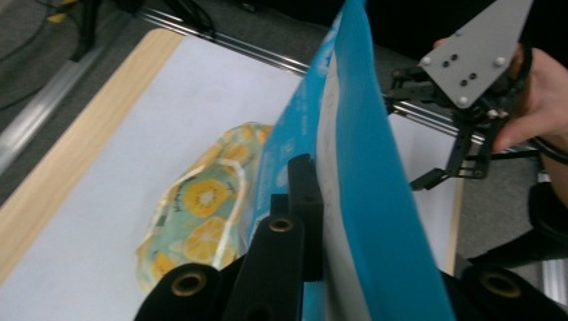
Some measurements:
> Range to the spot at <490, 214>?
1265 mm
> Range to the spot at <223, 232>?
274 mm
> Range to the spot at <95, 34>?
1179 mm
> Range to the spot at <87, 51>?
1145 mm
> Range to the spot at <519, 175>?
1378 mm
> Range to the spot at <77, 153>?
398 mm
